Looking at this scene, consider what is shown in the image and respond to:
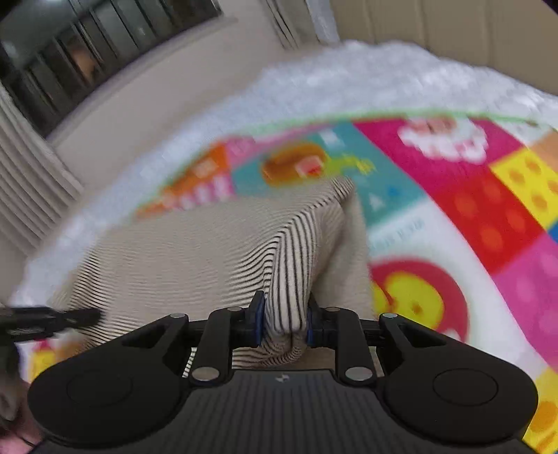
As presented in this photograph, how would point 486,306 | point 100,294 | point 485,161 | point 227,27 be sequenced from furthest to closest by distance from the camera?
point 227,27, point 485,161, point 100,294, point 486,306

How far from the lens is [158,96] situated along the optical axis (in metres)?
1.17

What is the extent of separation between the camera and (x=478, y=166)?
0.717 ft

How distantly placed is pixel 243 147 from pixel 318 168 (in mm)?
145

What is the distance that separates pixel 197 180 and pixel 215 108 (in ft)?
1.04

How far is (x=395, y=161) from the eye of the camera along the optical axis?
0.869 ft

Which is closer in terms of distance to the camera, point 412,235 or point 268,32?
point 412,235

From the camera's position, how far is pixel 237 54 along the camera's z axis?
1235 millimetres

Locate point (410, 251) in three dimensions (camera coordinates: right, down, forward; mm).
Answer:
(106, 12, 198)

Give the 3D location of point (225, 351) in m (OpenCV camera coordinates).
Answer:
(-0.015, 0.031, 0.065)

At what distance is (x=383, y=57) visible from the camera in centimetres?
49.5

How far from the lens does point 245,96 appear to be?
0.57m

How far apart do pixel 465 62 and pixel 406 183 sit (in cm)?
48.6

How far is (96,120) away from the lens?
1.05 meters

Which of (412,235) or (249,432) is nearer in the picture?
(249,432)

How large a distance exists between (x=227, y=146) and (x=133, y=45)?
1303mm

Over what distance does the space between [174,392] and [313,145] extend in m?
0.33

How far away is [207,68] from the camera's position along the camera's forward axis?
3.962 feet

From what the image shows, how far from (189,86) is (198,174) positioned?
46.50 inches

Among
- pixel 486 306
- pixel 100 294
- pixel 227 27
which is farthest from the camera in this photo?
pixel 227 27

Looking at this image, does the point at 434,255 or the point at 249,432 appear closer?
the point at 249,432

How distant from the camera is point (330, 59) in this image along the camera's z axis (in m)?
0.58

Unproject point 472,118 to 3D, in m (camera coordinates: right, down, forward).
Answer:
(0.268, -0.166, 0.267)
